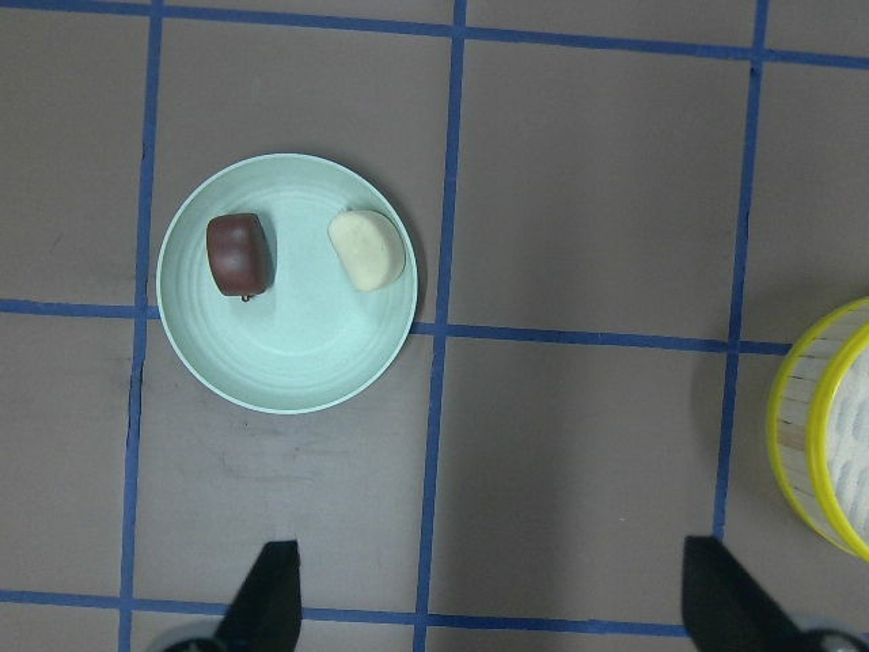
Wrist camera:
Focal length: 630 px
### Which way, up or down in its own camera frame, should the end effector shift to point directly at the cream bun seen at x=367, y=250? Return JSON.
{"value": "up"}

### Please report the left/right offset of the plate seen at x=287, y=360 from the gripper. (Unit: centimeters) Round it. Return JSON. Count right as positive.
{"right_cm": -13}

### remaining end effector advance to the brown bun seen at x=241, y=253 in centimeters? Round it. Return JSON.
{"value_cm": 32}

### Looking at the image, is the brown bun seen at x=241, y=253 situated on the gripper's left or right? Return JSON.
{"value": "left"}

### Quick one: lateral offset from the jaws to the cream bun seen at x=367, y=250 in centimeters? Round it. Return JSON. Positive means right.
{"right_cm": -7}

